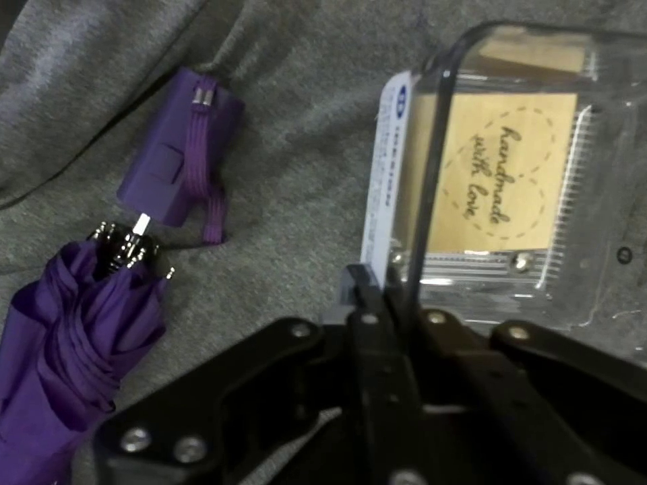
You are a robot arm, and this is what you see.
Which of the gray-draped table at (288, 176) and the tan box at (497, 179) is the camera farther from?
gray-draped table
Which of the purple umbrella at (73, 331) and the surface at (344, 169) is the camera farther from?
surface at (344, 169)
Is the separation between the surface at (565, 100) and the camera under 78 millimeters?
No
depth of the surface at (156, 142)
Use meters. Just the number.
0.239
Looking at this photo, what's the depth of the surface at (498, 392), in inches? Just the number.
3.7
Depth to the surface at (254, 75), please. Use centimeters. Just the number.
26.7
